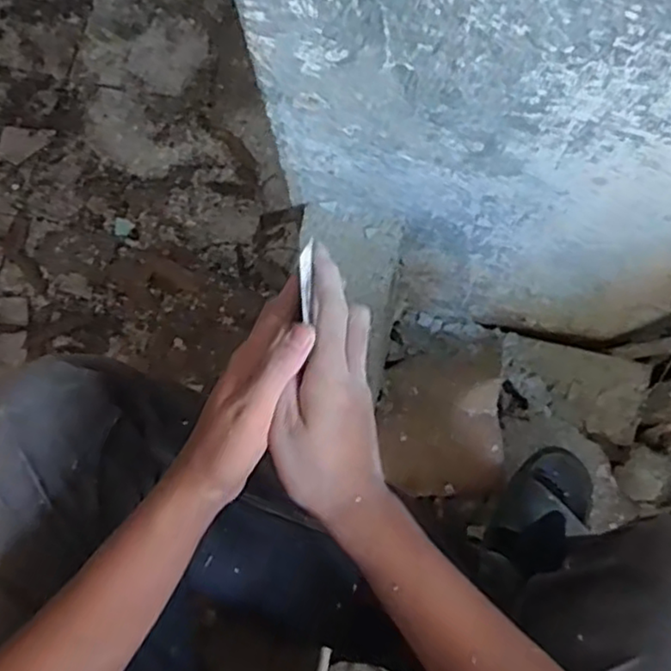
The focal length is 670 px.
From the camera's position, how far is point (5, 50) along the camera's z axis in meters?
1.440

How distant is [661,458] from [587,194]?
523 millimetres

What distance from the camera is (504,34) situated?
413 millimetres

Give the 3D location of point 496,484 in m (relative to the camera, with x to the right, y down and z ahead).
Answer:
(0.219, 0.202, 0.899)

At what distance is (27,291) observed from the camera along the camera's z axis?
4.268 ft

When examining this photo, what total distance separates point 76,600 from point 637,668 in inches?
12.83

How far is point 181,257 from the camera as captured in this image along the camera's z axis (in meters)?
1.294

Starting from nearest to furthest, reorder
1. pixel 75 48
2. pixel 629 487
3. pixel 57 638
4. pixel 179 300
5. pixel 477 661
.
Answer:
pixel 477 661 → pixel 57 638 → pixel 629 487 → pixel 179 300 → pixel 75 48

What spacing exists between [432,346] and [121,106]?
2.794 feet

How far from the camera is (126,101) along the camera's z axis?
1.395 metres

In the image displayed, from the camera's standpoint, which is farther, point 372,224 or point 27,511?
point 372,224

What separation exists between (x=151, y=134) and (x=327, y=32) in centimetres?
101.6

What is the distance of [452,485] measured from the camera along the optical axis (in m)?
0.922

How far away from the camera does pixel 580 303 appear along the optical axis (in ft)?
2.814

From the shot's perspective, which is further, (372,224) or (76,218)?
(76,218)

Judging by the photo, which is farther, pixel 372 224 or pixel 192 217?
pixel 192 217

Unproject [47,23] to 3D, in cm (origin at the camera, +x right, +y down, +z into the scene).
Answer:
(-59.8, -65.1, 145.0)

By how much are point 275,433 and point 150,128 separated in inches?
44.61

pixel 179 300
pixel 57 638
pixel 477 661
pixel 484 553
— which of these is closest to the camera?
pixel 477 661

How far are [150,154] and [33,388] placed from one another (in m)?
0.939

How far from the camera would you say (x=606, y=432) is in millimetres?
969

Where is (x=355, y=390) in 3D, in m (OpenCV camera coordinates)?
(0.013, 0.034, 0.415)

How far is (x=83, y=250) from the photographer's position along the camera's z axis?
1313mm
